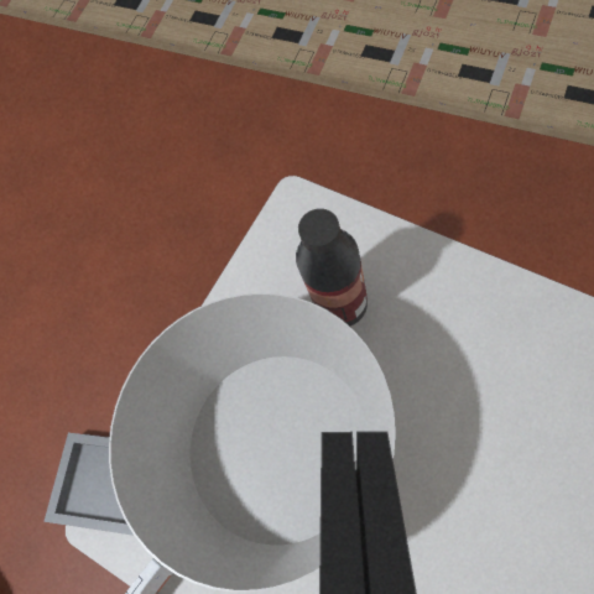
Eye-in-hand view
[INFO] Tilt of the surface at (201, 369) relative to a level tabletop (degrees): 76
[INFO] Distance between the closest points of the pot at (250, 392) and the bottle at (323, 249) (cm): 1.6
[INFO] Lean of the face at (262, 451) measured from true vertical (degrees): 90
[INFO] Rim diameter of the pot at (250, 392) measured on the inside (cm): 20.8
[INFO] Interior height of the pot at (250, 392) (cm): 10.5
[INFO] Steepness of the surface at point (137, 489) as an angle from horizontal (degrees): 79
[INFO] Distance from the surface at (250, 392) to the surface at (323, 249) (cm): 18.6
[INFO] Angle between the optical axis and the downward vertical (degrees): 23
